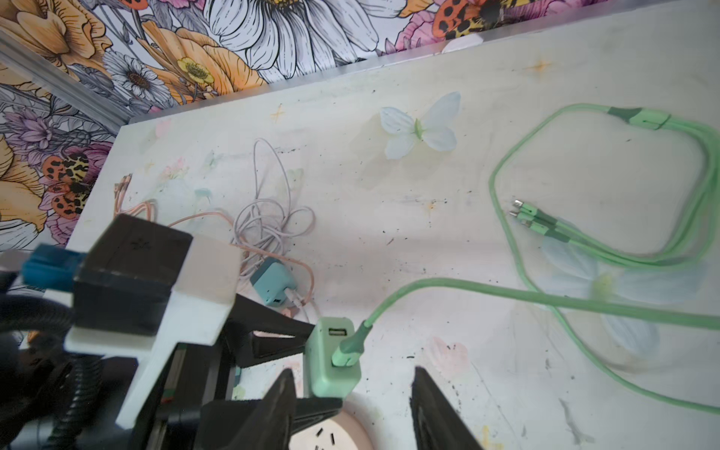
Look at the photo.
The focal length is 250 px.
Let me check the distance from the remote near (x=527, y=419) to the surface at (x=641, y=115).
I can't tell, because I don't see any remote.

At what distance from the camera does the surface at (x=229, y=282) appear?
99 millimetres

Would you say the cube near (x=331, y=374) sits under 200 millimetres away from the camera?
Yes

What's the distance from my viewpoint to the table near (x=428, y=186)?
297 millimetres

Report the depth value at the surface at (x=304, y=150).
389 millimetres

